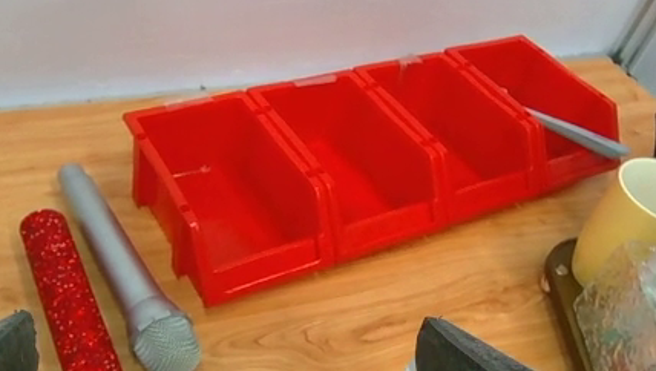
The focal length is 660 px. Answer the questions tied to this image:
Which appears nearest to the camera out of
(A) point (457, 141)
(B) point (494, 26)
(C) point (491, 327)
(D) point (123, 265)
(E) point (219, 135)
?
(D) point (123, 265)

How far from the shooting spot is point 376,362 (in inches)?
20.52

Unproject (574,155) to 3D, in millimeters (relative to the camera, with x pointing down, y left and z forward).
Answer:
(-28, -244, 713)

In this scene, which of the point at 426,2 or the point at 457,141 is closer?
the point at 457,141

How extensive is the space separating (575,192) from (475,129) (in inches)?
5.09

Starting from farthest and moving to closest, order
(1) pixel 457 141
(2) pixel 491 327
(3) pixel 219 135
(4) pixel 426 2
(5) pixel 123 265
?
(4) pixel 426 2 > (1) pixel 457 141 > (3) pixel 219 135 > (2) pixel 491 327 > (5) pixel 123 265

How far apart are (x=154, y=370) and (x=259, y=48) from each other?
43.1cm

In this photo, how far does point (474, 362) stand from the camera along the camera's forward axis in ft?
0.386

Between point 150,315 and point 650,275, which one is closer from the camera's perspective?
point 150,315

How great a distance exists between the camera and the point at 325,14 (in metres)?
0.775

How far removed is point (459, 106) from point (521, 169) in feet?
0.331

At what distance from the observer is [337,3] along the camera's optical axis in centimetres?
77.3

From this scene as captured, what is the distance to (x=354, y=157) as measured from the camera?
68.6 centimetres

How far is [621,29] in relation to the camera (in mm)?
1017

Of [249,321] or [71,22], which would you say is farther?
[71,22]

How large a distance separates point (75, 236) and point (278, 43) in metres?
0.344

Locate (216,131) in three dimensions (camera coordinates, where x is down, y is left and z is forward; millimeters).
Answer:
(-50, 104, 611)

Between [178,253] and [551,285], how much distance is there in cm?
32.6

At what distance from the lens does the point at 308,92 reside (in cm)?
65.1

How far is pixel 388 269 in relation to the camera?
0.599 meters

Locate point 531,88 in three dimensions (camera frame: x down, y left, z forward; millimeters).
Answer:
(-107, -224, 797)

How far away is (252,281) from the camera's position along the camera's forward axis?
1.694 ft

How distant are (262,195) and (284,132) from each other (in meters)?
0.066
